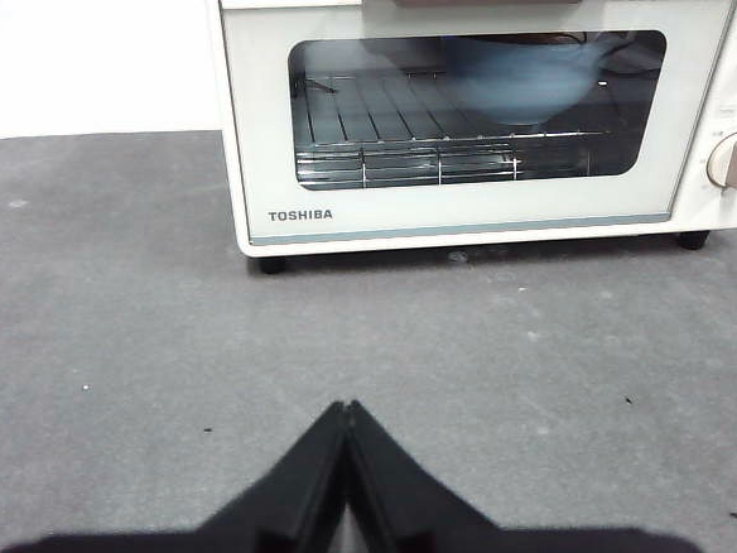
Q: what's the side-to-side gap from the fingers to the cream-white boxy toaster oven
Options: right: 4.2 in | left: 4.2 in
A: right: 4.2 in
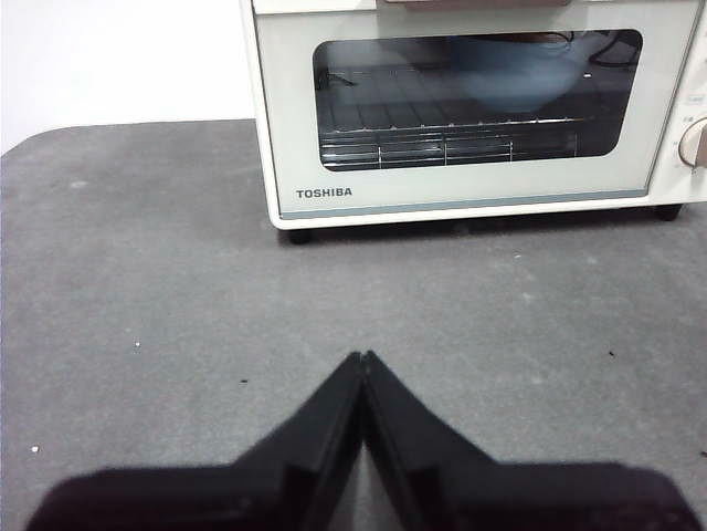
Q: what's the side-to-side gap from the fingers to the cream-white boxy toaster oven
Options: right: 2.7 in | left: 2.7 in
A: right: 2.7 in
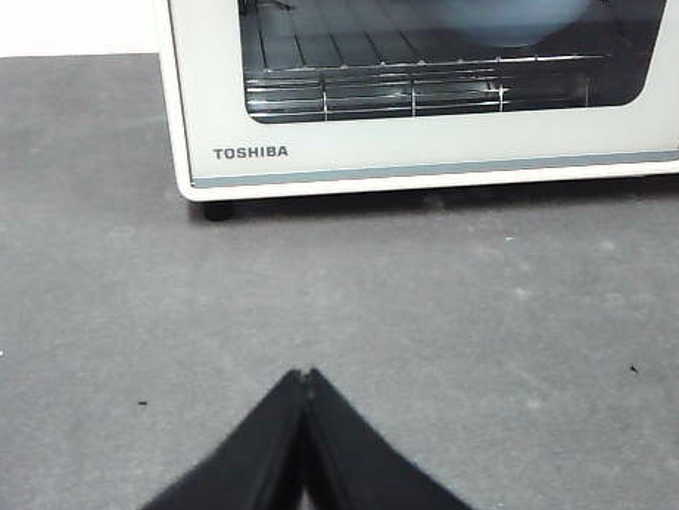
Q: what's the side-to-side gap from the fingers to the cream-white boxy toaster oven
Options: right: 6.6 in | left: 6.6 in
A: right: 6.6 in
